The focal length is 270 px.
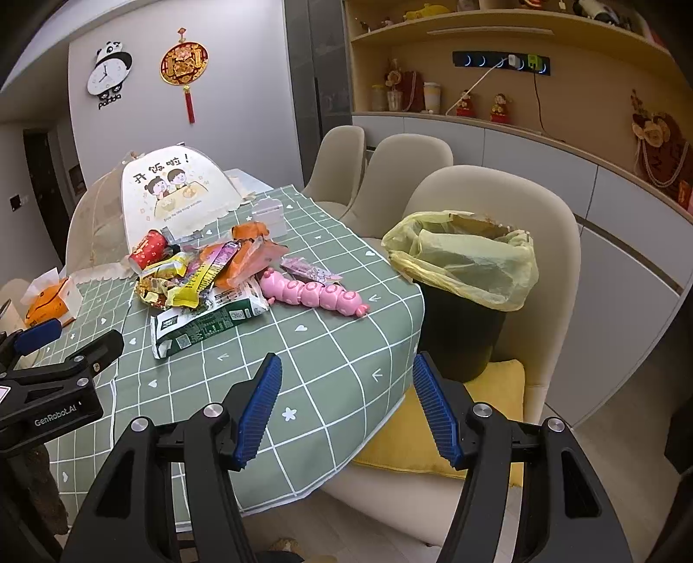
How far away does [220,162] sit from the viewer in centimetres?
177.1

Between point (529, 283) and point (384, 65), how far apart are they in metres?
1.521

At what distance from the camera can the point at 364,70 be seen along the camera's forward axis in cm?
111.3

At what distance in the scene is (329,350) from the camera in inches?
10.93

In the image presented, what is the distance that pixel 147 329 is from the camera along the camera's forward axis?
1.034 feet

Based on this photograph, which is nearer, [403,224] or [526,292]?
[526,292]

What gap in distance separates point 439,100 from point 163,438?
4.897ft

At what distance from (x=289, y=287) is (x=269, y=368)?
226 millimetres

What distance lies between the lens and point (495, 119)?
32.28 inches

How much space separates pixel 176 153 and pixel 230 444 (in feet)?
2.598

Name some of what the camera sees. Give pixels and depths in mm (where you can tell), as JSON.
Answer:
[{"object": "mesh food cover", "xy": [143, 208]}, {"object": "yellow cushion", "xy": [412, 429], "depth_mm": 405}, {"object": "green-and-white packet", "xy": [208, 325], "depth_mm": 293}, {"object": "pink segmented toy", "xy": [316, 295], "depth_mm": 317}, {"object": "yellow liner", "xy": [468, 264], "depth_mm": 324}, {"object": "tipped red paper cup", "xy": [150, 249], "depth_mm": 423}]

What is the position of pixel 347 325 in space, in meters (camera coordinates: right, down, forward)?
(0.000, 0.040, 0.302)

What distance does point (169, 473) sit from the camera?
0.057 meters

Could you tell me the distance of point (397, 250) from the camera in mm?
416

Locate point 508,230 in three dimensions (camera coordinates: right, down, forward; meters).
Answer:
(0.275, -0.102, 0.390)

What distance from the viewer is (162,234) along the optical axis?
0.446 meters

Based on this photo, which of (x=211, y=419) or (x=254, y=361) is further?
(x=254, y=361)

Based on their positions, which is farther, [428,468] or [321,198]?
[321,198]
